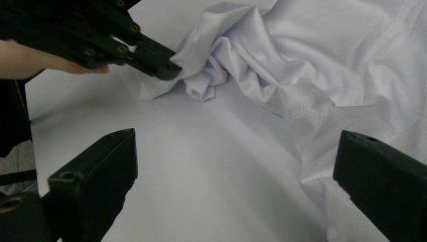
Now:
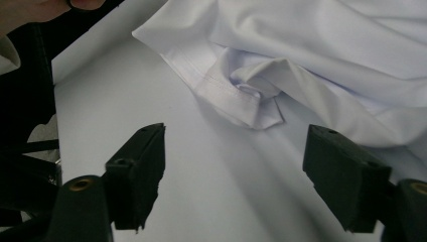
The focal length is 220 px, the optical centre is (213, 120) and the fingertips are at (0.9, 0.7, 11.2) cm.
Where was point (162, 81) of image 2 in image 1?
[125, 96]
